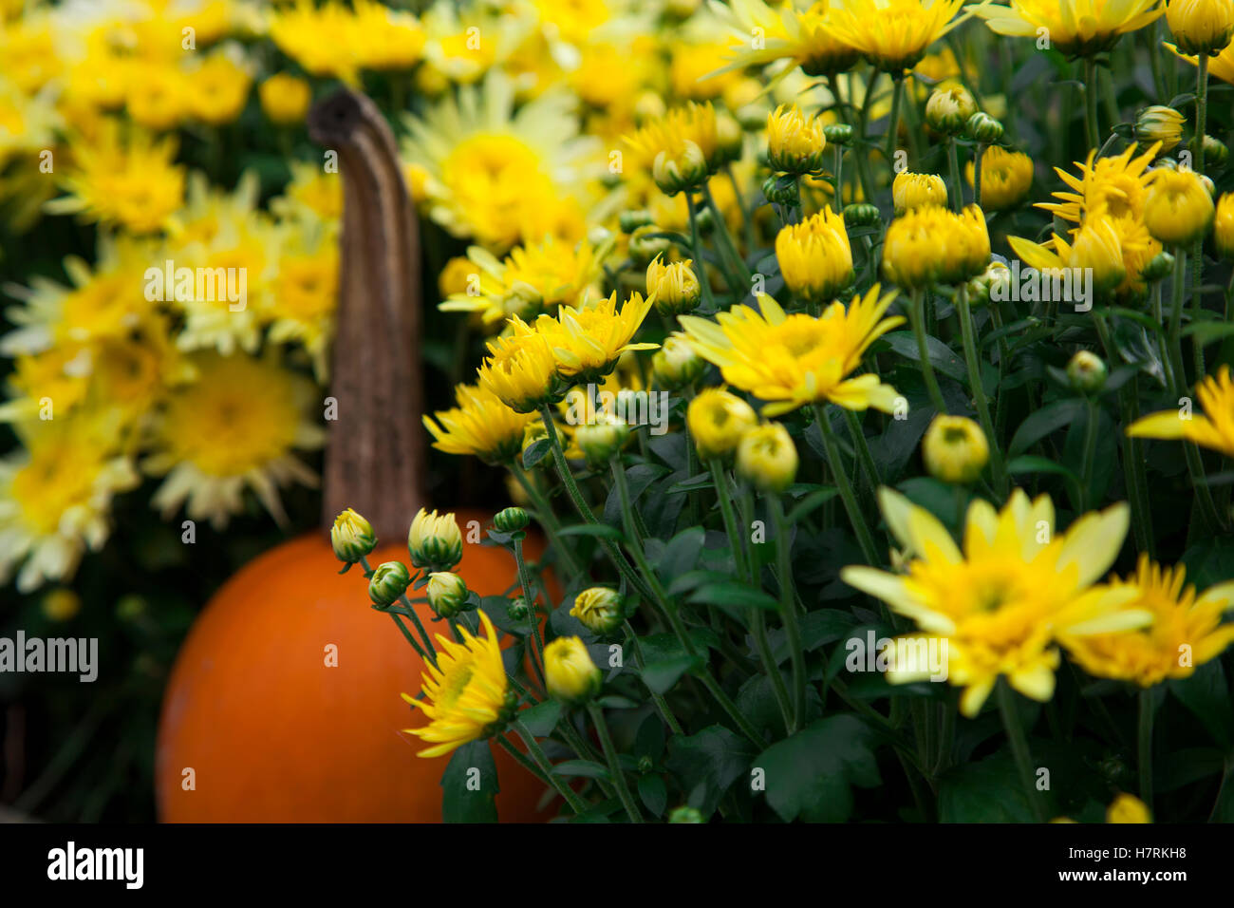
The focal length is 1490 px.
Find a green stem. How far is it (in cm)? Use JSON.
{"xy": [789, 609], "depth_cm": 32.8}
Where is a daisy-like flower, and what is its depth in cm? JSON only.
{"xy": [1000, 590], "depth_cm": 29.9}
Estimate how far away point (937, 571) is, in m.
0.30
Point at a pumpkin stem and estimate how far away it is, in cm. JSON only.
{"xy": [371, 327], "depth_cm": 55.7}
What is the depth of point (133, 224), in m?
0.62
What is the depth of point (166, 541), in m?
0.67
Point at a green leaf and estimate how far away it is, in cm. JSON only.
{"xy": [821, 769], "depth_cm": 33.2}
